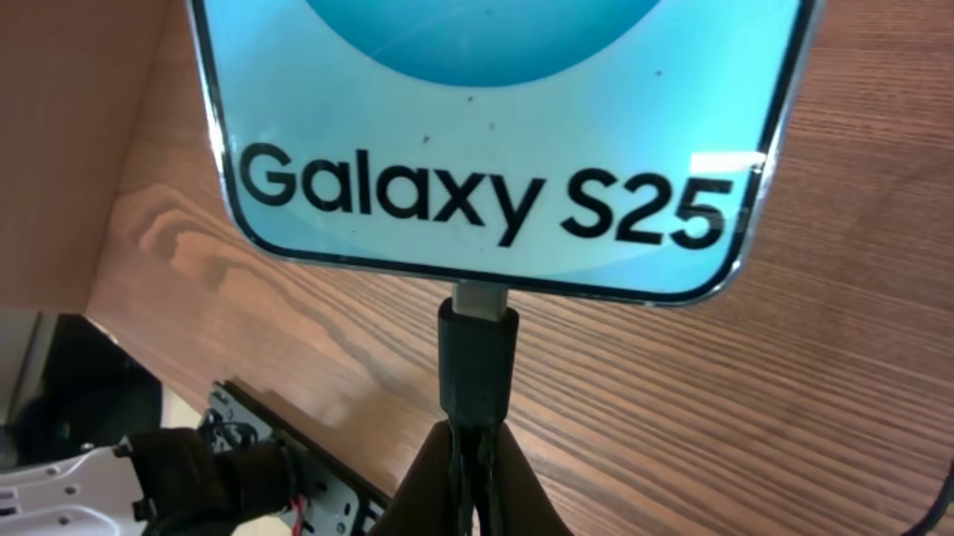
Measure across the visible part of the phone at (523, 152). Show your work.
Actual size ≈ 7.2 cm
Edge pixels: (215, 152), (778, 152)
Apparent size = 778 - 215 = 563 px
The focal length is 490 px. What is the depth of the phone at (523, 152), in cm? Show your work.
Depth = focal length × actual size / apparent size = 490 × 7.2 / 563 = 6.3 cm
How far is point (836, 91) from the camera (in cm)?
28.3
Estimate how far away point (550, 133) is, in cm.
5.8
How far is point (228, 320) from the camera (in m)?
0.557
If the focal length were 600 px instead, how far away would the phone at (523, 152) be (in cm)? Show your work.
Depth = focal length × actual size / apparent size = 600 × 7.2 / 563 = 7.7 cm
